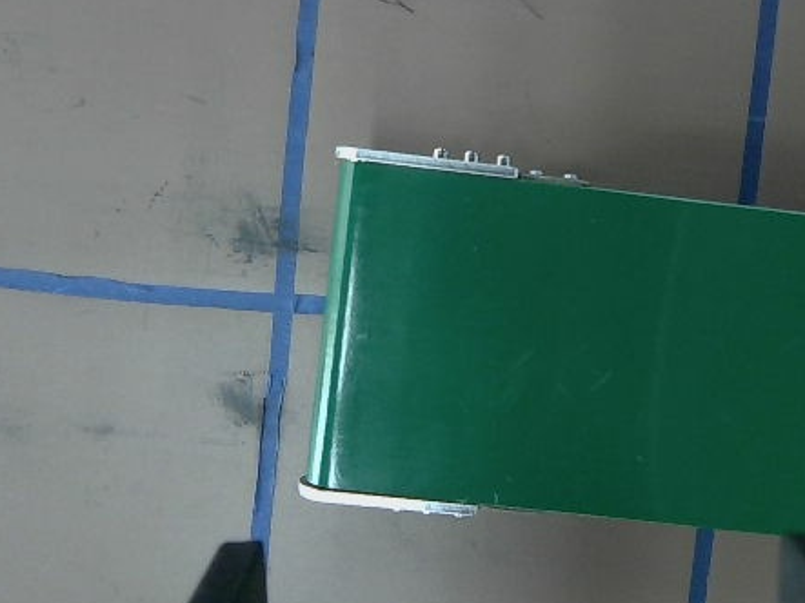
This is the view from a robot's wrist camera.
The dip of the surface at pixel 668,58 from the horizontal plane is 0 deg.
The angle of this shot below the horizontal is 83 deg.
